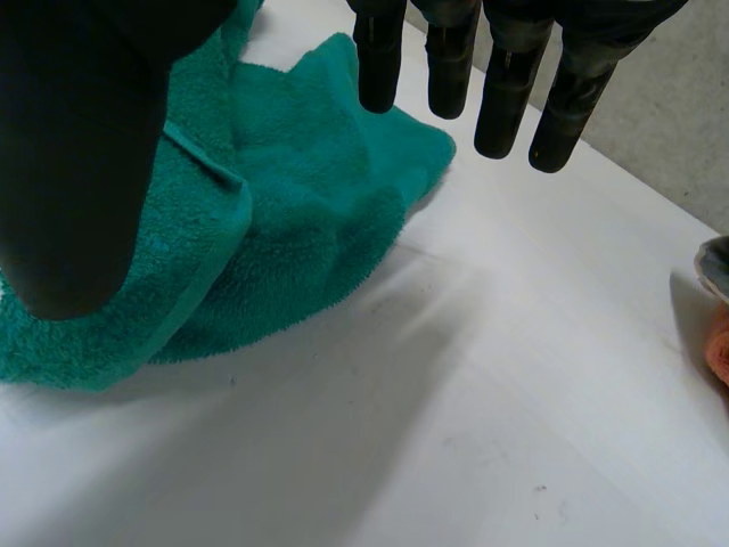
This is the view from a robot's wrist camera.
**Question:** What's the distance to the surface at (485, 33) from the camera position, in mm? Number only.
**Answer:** 668

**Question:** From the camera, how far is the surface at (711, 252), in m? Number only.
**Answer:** 0.354

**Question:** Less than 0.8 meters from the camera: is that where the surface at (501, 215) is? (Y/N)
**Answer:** Y

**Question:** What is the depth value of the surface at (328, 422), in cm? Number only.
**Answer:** 17.1

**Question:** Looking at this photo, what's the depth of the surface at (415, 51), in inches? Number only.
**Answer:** 23.6

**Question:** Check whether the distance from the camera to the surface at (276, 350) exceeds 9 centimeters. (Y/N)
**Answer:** Y

